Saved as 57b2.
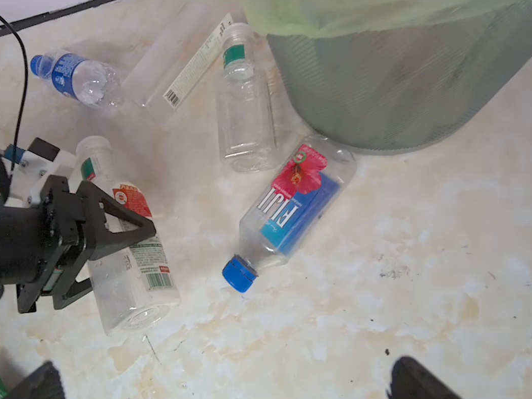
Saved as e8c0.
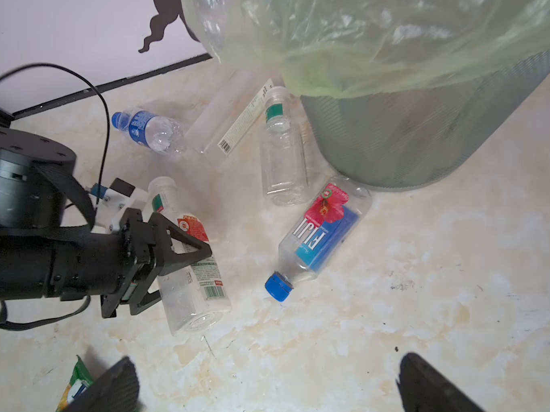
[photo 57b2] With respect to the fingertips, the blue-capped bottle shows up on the left side of the frame.
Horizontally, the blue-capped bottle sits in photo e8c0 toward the left.
